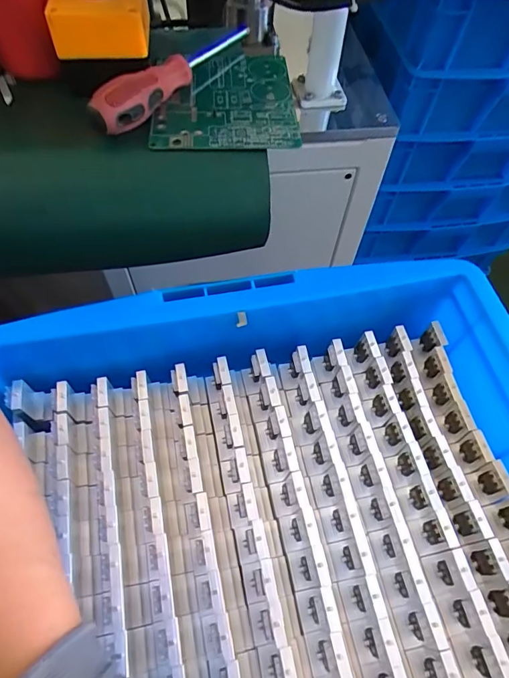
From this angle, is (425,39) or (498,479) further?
(425,39)

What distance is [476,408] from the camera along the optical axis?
1.255 feet

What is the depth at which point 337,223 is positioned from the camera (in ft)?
2.29

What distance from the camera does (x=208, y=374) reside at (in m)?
0.38

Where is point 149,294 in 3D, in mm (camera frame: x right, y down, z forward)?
(-84, -35, 347)

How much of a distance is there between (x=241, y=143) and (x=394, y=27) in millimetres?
488

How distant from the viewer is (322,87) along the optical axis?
0.57 metres

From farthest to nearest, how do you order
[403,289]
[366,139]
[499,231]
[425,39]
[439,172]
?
1. [499,231]
2. [439,172]
3. [425,39]
4. [366,139]
5. [403,289]

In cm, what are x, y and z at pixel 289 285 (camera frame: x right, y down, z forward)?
(2.9, -4.4, 35.6)

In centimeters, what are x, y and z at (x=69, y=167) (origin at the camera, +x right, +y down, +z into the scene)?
(-14.1, -13.2, 33.5)

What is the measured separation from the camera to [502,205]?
0.95 metres

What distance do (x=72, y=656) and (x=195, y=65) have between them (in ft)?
1.49

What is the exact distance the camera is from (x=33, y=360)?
337 millimetres

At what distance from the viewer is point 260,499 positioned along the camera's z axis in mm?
338

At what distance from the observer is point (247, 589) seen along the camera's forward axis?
1.017ft

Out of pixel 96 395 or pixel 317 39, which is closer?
pixel 96 395

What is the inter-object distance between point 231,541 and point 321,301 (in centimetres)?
20.0

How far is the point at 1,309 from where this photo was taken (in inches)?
16.17

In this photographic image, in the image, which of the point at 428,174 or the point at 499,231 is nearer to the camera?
the point at 428,174

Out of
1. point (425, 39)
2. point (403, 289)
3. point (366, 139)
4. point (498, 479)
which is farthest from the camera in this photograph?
point (425, 39)

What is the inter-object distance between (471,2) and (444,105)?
0.15 meters

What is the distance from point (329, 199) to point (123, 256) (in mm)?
367

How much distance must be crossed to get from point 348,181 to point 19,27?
0.41 metres
